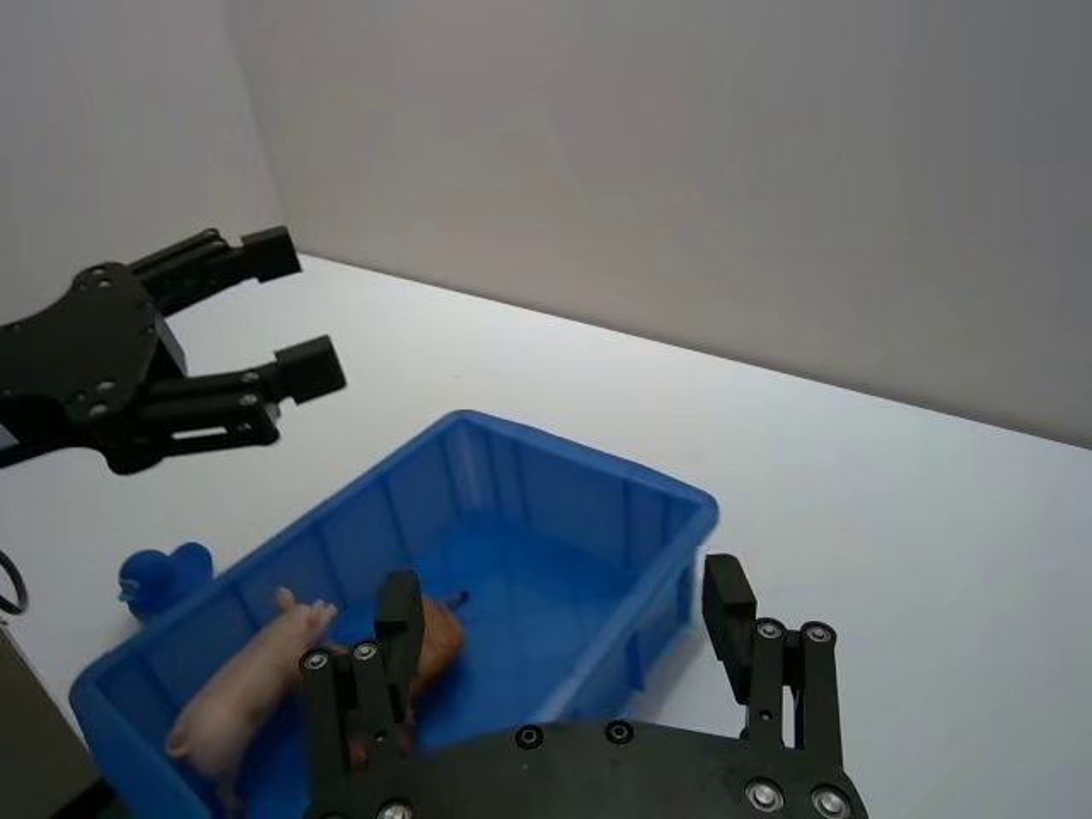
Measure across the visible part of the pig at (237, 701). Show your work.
Actual span ≈ 8.7 cm
Opposite edges: (201, 774), (293, 594)
Span in pixels = √((293 − 201)² + (774 − 594)²) = 202 px
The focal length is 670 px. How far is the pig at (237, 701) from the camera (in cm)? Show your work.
Distance = focal length × actual span ÷ span in pixels = 670 × 8.7 ÷ 202 = 28.9 cm
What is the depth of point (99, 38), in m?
0.681
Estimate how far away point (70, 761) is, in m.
0.924
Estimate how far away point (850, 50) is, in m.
0.412
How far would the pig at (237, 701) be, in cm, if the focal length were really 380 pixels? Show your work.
Distance = focal length × actual span ÷ span in pixels = 380 × 8.7 ÷ 202 = 16.4 cm
